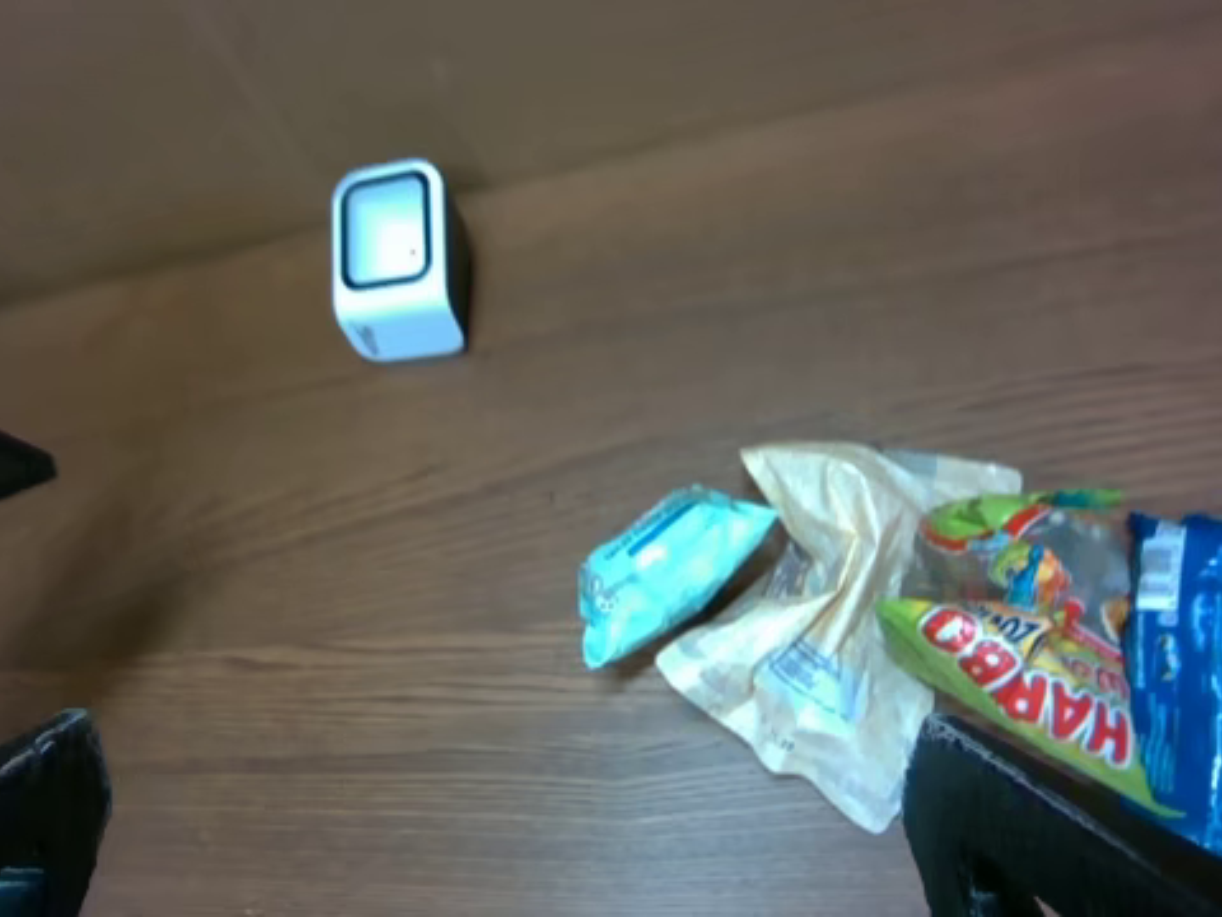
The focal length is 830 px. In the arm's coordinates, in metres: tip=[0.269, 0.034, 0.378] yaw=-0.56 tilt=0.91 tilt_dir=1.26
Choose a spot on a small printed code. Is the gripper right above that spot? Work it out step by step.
Small printed code: at (1162, 548)
Where the gripper would land: (731, 828)
Gap right in the image ≈ 0.217 m
Gap up in the image ≈ 0.121 m
Image right, in the arm's axes = (cos(yaw), sin(yaw)) = (cos(-0.56), sin(-0.56)) = (0.847, -0.531)
Image up, in the arm's axes = (-sin(yaw), cos(yaw)) = (0.531, 0.847)
Move = gap right · image right + gap up · image up = 0.217 · (0.847, -0.531) + 0.121 · (0.531, 0.847) = (0.248, -0.013) m
Target = tip + move = (0.269, 0.034) + (0.248, -0.013) = (0.517, 0.021) m
Length of the move = √(0.248² + (-0.013)²) = 0.248 m
Lined up (within 0.02 m)? 0.248 ≥ 0.02, so no
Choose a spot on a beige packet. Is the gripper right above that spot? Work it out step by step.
Beige packet: at (790, 673)
Where the gripper would land: (731, 828)
Gap right in the image ≈ 0.039 m
Gap up in the image ≈ 0.071 m
Image right, in the arm's axes = (cos(yaw), sin(yaw)) = (cos(-0.56), sin(-0.56)) = (0.847, -0.531)
Image up, in the arm's axes = (-sin(yaw), cos(yaw)) = (0.531, 0.847)
Move = gap right · image right + gap up · image up = 0.039 · (0.847, -0.531) + 0.071 · (0.531, 0.847) = (0.071, 0.039) m
Target = tip + move = (0.269, 0.034) + (0.071, 0.039) = (0.340, 0.073) m
Length of the move = √(0.071² + 0.039²) = 0.081 m
Lined up (within 0.02 m)? 0.081 ≥ 0.02, so no
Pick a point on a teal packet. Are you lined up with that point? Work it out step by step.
Teal packet: at (653, 574)
Where the gripper would land: (731, 828)
Gap right in the image ≈ -0.024 m
Gap up in the image ≈ 0.127 m
Image right, in the arm's axes = (cos(yaw), sin(yaw)) = (cos(-0.56), sin(-0.56)) = (0.847, -0.531)
Image up, in the arm's axes = (-sin(yaw), cos(yaw)) = (0.531, 0.847)
Move = gap right · image right + gap up · image up = -0.024 · (0.847, -0.531) + 0.127 · (0.531, 0.847) = (0.047, 0.120) m
Target = tip + move = (0.269, 0.034) + (0.047, 0.120) = (0.316, 0.154) m
Length of the move = √(0.047² + 0.120²) = 0.129 m
Lined up (within 0.02 m)? 0.129 ≥ 0.02, so no
